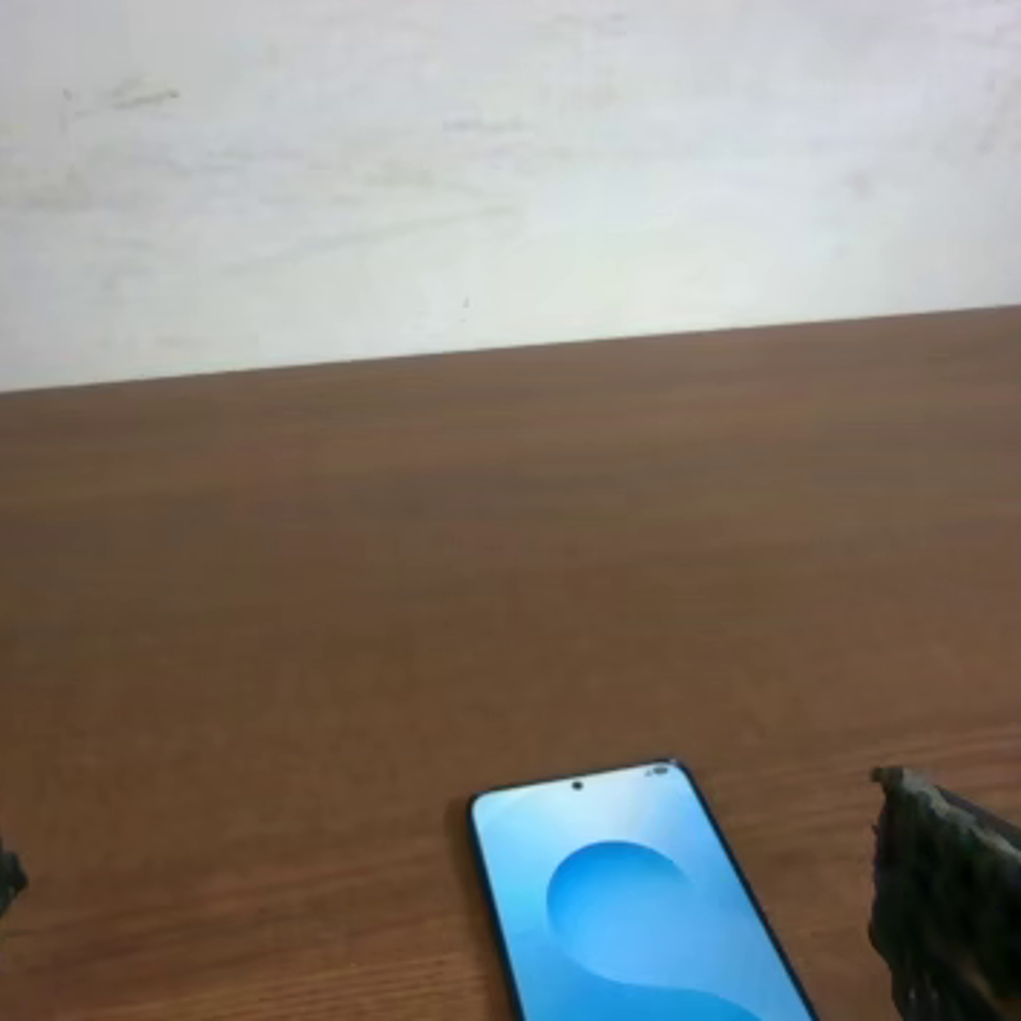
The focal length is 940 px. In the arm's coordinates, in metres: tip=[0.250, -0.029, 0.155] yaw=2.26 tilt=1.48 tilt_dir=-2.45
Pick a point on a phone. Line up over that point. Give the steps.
Phone: at (642, 904)
Spot straight below the gripper: below the picture
Offset right in the picture: about 0.056 m
Offset up in the picture: about 0.111 m
Picture right, in the arm's axes = (cos(yaw), sin(yaw)) = (cos(2.26), sin(2.26)) = (-0.636, 0.772)
Picture up, in the arm's axes = (-sin(yaw), cos(yaw)) = (-0.772, -0.636)
Move = offset right * picture right + offset up * picture up = 0.056 * (-0.636, 0.772) + 0.111 * (-0.772, -0.636) = (-0.121, -0.027) m
Goal = tip + move = (0.250, -0.029) + (-0.121, -0.027) = (0.129, -0.056) m
Length of the move = sqrt((-0.121)^2 + (-0.027)^2) = 0.124 m
Already lined up (within 0.02 m)? 0.124 >= 0.02, so no
